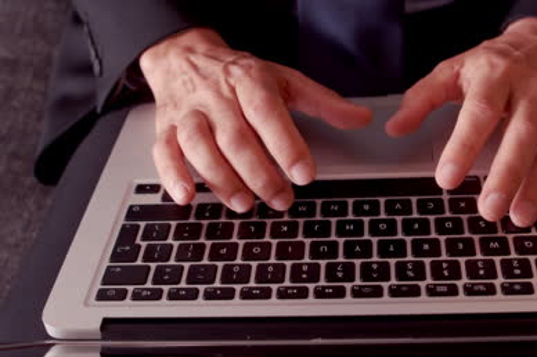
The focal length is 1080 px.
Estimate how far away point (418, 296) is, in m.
0.58
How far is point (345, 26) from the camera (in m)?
0.75
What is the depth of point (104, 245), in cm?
62.2
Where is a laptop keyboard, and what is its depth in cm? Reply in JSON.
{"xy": [346, 246], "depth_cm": 60.6}
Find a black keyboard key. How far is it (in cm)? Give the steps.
Position in the image: (368, 188)
Edges: (295, 191), (438, 186)
Size in pixels = √((438 − 295)² + (191 − 186)²) = 143 px
Physical size ≈ 8.5 cm
Depth = focal length × physical size ÷ size in pixels = 1080 × 8.5 ÷ 143 = 64.2 cm
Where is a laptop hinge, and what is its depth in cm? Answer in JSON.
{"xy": [367, 336], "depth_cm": 56.5}
